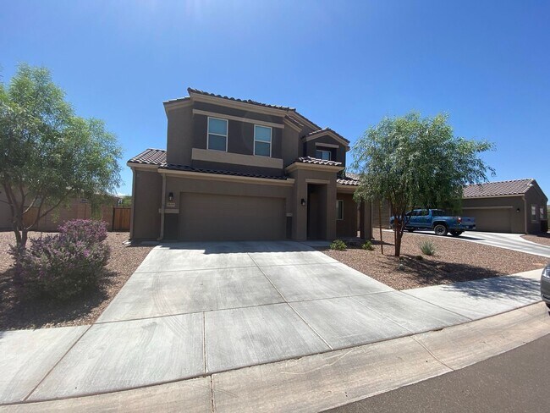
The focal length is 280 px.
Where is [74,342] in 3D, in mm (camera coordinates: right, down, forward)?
(-2782, 1888, 3848)

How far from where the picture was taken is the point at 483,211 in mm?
26609

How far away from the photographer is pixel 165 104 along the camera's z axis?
13211mm

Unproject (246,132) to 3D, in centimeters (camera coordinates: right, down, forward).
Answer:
(-143, -375, 1401)

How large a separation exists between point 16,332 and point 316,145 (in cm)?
1562

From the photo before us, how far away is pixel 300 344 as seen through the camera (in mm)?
3916

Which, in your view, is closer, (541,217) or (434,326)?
(434,326)

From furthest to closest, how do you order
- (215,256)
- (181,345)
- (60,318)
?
(215,256), (60,318), (181,345)

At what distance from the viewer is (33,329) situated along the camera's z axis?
4199mm

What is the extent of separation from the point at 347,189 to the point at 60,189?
12784 millimetres

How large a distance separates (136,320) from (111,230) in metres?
16.2

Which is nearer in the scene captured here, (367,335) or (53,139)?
(367,335)

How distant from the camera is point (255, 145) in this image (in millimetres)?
14266

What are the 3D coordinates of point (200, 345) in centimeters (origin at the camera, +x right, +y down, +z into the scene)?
(-102, 192, 382)

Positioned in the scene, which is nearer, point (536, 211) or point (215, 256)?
point (215, 256)

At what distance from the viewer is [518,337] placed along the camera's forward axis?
4441 millimetres

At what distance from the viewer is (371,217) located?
1588cm

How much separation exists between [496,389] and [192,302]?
4.69m

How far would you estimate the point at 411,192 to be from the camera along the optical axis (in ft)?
27.9

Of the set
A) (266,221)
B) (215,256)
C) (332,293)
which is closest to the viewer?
(332,293)

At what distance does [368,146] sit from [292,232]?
5.74 m

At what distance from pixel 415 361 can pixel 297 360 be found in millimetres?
1548

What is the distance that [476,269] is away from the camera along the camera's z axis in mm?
9453
